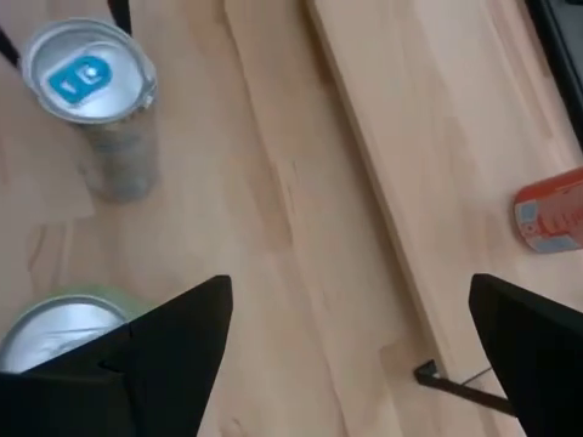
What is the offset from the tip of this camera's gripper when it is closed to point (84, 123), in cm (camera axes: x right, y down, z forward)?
(-10.7, -6.0, 6.7)

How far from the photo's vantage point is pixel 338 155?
0.358 metres

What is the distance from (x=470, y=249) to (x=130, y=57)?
0.924 ft

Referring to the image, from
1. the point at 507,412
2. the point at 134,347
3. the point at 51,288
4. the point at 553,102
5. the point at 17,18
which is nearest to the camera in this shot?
the point at 134,347

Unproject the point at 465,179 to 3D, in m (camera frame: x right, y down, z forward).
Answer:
(0.155, -0.035, 0.338)

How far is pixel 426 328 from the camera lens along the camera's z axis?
11.74 inches

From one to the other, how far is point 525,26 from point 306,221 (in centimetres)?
39.5

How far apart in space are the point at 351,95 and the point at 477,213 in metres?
0.149

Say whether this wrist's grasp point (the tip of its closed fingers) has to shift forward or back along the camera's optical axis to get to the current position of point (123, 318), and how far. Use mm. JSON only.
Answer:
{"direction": "forward", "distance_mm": 68}

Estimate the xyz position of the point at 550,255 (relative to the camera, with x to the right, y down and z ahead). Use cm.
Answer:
(24.0, 3.4, 34.5)

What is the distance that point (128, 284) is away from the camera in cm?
28.8

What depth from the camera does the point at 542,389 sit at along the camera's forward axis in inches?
2.91

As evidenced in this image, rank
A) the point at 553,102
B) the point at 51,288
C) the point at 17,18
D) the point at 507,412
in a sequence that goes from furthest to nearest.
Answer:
the point at 553,102, the point at 17,18, the point at 51,288, the point at 507,412

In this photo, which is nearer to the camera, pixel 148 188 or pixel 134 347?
pixel 134 347

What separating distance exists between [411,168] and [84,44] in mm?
243

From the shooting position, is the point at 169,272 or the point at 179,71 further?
the point at 179,71

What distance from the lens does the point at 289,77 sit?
0.362 m

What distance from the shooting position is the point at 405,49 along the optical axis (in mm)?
349

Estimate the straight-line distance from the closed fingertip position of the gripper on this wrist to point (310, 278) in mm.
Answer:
220

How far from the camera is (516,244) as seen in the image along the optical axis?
0.336 m

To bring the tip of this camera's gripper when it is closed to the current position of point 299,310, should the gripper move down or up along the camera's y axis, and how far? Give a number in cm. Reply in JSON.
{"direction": "down", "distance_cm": 5.5}

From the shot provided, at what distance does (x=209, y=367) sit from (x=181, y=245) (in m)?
0.223

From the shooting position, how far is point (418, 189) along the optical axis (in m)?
0.321

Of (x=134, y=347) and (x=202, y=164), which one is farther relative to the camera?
(x=202, y=164)

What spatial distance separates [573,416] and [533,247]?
0.305 meters

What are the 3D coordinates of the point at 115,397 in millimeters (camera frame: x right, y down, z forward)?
(-25, 26, 58)

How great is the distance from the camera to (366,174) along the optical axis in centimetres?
36.2
